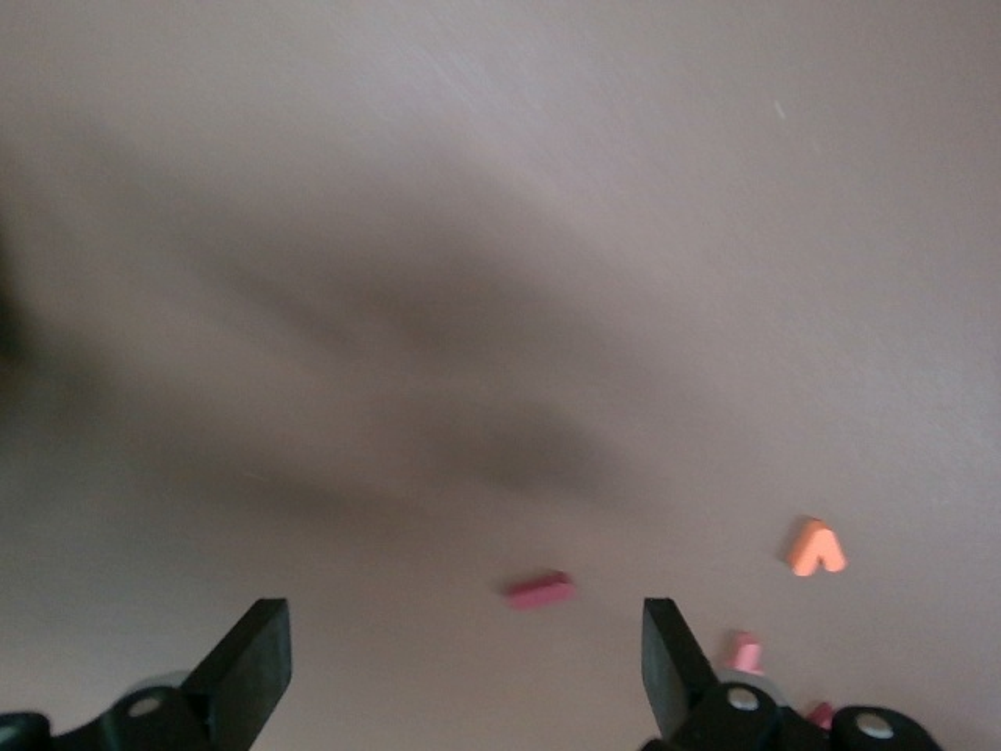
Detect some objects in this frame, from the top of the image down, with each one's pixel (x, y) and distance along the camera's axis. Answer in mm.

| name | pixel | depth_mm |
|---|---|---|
| pink plastic block | [556, 587] | 266 |
| pink plastic block | [745, 657] | 284 |

